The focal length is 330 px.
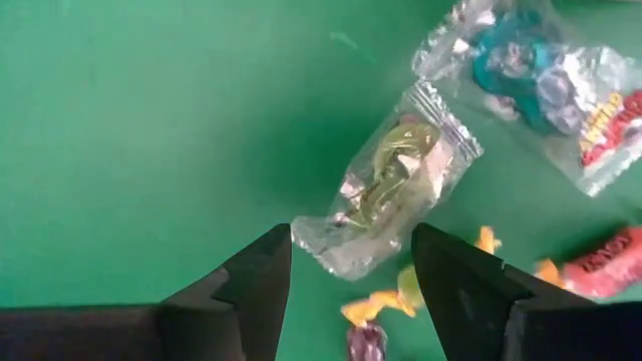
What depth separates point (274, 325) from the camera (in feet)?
0.268

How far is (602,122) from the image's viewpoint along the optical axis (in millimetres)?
109

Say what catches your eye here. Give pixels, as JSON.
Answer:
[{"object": "clear candy", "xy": [386, 196]}]

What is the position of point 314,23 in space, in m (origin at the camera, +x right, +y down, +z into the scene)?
(-0.004, -0.052, 0.106)

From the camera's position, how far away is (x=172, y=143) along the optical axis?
4.85 inches

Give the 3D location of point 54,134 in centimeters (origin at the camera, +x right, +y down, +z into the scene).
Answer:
(-10.5, -1.8, 12.4)

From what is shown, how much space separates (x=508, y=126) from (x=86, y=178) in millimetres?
162

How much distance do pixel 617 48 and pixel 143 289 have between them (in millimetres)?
203

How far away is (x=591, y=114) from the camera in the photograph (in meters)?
0.108

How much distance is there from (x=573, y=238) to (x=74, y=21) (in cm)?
19.9

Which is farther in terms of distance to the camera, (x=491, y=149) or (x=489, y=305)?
(x=491, y=149)

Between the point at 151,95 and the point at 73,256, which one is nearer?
the point at 151,95

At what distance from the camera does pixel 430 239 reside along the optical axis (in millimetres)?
91

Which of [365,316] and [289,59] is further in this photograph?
[365,316]

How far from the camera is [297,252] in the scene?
137 mm

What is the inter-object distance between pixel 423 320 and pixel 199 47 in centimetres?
14.3

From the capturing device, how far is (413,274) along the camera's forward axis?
0.435 feet

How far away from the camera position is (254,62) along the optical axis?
0.366ft
